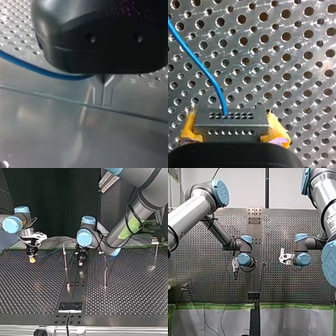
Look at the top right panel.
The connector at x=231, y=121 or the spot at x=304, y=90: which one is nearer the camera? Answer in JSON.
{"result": "connector at x=231, y=121"}
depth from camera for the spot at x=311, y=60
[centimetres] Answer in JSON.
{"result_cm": 21.4}
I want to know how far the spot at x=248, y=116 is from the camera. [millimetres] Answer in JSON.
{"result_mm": 131}
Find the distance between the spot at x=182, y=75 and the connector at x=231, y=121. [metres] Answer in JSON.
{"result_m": 0.119}
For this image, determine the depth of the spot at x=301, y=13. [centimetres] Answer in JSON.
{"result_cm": 19.9}
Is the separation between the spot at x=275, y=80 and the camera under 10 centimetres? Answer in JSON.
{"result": false}
